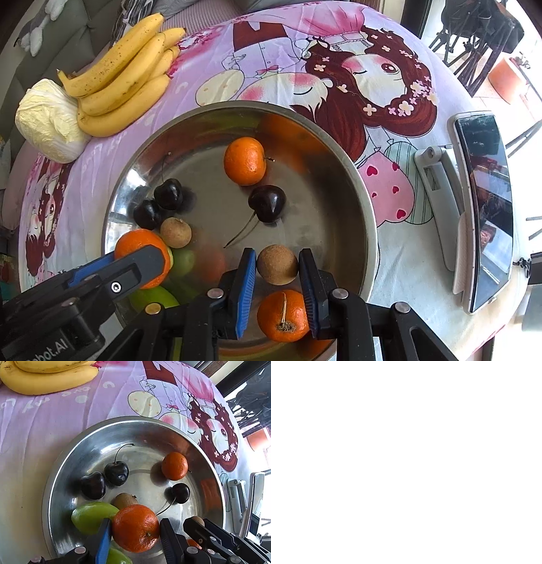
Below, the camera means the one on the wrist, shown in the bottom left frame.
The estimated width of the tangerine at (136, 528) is 36 mm.
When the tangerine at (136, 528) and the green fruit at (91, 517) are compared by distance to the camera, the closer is the tangerine.
